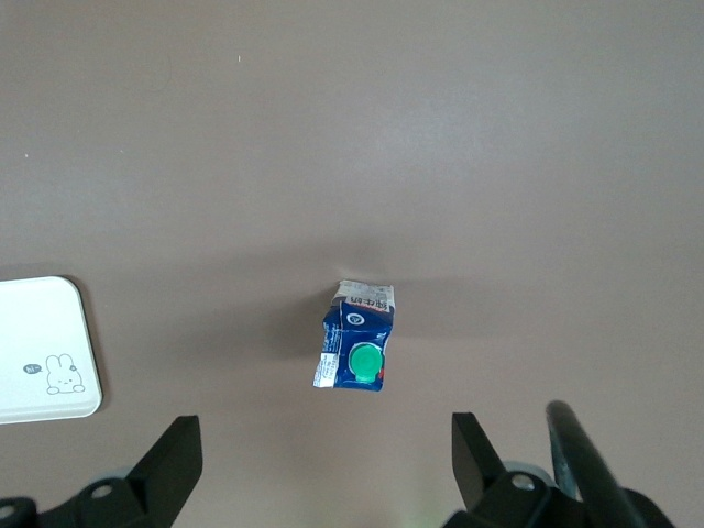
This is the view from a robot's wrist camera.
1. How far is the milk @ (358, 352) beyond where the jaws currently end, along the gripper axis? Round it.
Approximately 9 in.
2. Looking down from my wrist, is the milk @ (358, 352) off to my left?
No.
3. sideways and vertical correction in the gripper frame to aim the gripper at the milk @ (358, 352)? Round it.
Right by 1 in, down by 2 in.
